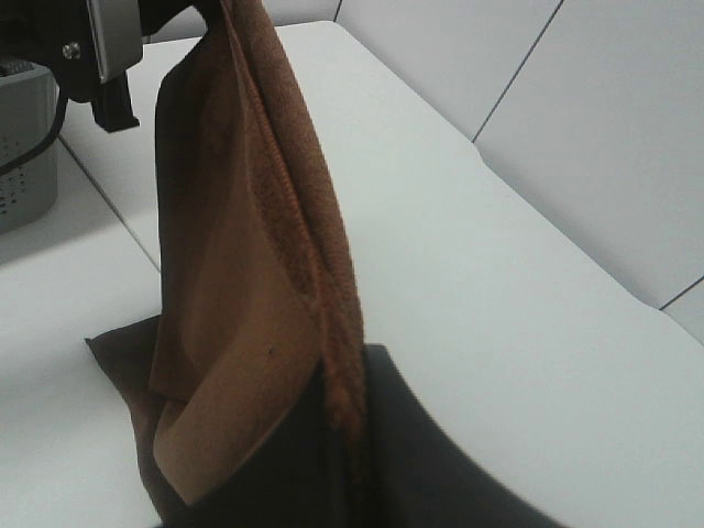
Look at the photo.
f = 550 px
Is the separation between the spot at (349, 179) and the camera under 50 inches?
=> Yes.
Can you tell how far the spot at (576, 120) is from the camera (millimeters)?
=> 681 millimeters.
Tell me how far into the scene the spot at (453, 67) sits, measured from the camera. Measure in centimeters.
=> 78.5 centimeters.
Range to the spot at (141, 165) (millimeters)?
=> 640 millimeters.
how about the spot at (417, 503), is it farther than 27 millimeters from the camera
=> Yes.
